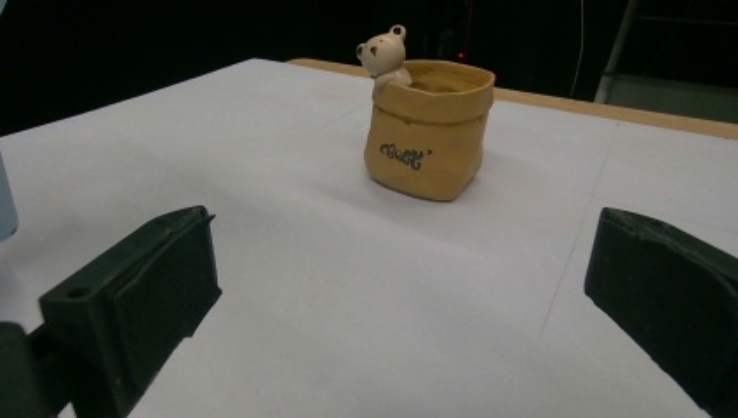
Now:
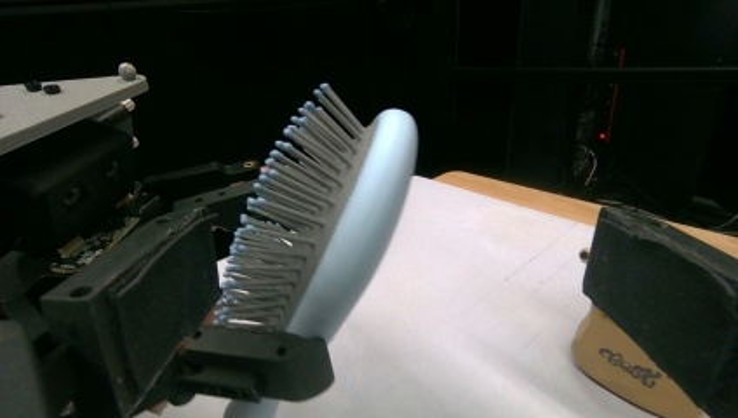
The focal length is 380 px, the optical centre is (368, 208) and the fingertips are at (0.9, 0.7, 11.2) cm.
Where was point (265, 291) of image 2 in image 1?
out of view
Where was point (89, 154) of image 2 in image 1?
out of view
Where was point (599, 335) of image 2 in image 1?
[379, 134]
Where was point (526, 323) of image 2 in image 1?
[334, 154]
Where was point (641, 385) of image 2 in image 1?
[411, 170]
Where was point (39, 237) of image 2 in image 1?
out of view
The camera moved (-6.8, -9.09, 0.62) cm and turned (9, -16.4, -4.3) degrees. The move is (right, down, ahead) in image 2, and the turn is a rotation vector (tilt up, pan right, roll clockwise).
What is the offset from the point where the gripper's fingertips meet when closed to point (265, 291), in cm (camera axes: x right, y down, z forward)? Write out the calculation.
In image 1: out of view, so can't triangulate
Estimated depth ~ 11.6 cm
Right of the camera = (x - centre x) * depth / focal length = (265 - 368) * 11.6 / 380 = -3.1 cm
Down from the camera = (y - centre y) * depth / focal length = (291 - 208) * 11.6 / 380 = 2.5 cm
Offset = (right, down, depth) - fingertips = (-3.1, 2.5, 11.6) - (0.9, 0.7, 11.2) = (-4.0, 1.8, 0.4) cm
Between the fingers? no
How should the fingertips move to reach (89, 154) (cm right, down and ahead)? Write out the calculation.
In image 1: out of view, so can't triangulate
Estimated depth ~ 13.6 cm
Right of the camera = (x - centre x) * depth / focal length = (89 - 368) * 13.6 / 380 = -10.0 cm
Down from the camera = (y - centre y) * depth / focal length = (154 - 208) * 13.6 / 380 = -1.9 cm
Offset = (right, down, depth) - fingertips = (-10.0, -1.9, 13.6) - (0.9, 0.7, 11.2) = (-10.9, -2.6, 2.4) cm
Between the fingers? no
